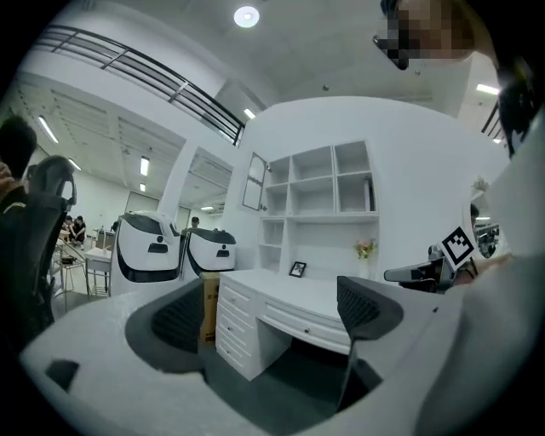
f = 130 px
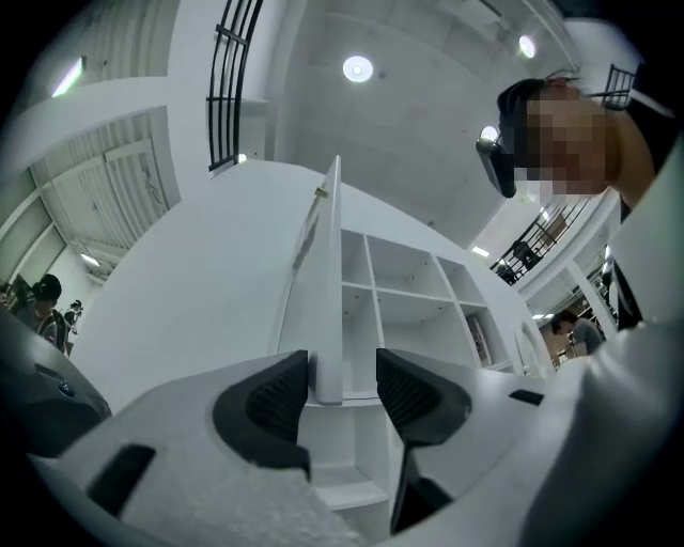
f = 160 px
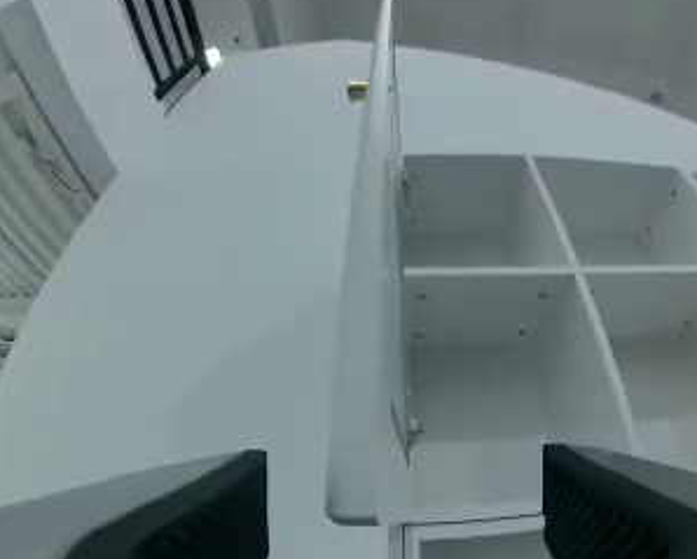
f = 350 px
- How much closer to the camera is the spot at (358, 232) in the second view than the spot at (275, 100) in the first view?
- 2.48m.
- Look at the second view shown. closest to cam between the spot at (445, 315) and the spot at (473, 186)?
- The spot at (445, 315).
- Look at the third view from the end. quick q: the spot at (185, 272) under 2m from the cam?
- Yes.
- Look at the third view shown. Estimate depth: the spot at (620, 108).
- 1.28m.
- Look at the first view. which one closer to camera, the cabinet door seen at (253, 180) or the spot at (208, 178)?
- The cabinet door seen at (253, 180).
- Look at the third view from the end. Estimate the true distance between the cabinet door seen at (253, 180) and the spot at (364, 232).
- 1.08m.
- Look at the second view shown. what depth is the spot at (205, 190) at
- 1.13m.
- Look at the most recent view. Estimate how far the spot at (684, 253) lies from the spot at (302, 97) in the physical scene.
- 1.59m.
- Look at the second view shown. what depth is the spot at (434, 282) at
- 0.76m.
